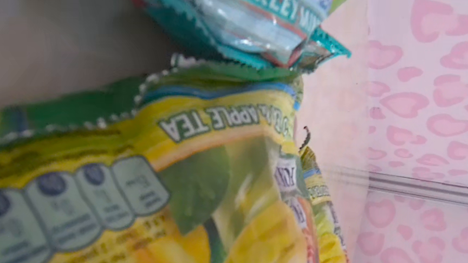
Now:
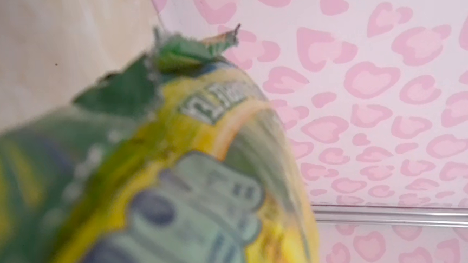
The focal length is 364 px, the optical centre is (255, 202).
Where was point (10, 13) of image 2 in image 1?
hidden
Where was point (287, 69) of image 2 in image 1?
out of view
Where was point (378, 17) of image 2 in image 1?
out of view
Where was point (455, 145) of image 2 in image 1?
out of view
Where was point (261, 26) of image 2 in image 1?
out of view
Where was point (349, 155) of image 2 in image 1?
out of view
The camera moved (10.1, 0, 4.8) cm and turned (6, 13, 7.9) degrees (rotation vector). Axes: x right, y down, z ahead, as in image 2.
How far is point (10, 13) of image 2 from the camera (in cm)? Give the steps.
Match in image 1: hidden, so can't triangulate
Estimated depth ≈ 19.5 cm
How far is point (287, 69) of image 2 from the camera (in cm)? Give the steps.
Match in image 1: out of view, so can't triangulate
Estimated depth ≈ 48.9 cm
